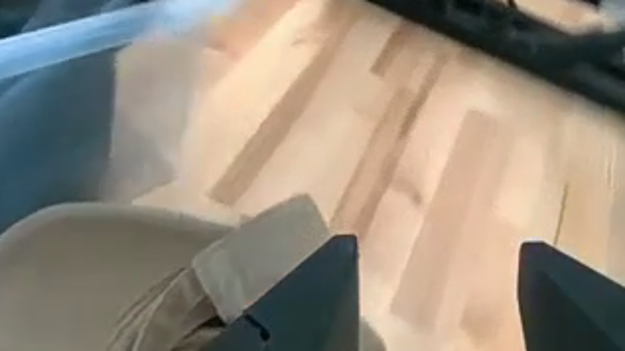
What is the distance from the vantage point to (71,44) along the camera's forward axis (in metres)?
0.260

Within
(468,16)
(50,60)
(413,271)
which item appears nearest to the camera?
(50,60)

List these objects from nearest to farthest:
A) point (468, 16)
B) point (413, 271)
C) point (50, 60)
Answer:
point (50, 60)
point (413, 271)
point (468, 16)

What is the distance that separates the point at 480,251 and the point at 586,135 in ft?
0.604

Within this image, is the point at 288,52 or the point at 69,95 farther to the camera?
the point at 288,52

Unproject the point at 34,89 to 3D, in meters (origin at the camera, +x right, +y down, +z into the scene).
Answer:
(-0.120, -0.038, 0.293)

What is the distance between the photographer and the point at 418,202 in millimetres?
444

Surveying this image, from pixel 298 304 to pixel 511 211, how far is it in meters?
0.403

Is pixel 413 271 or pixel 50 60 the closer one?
pixel 50 60

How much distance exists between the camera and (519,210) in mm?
458

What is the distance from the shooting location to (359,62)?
0.530 m

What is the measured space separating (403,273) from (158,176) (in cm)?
16.6

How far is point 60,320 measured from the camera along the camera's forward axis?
0.344 m

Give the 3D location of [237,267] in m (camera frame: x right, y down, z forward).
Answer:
(-0.035, 0.045, 0.323)

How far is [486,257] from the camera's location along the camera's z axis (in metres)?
0.424

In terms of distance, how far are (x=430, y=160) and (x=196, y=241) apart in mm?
205

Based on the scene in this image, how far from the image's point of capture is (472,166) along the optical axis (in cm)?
47.8

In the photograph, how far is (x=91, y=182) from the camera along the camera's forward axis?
385 millimetres

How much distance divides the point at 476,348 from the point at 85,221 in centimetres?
23.0

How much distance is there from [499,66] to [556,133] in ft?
0.286

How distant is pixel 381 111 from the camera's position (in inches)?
19.59

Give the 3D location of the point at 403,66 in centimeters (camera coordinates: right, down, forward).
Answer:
(7.9, -9.4, 54.0)

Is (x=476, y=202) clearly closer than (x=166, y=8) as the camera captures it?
No
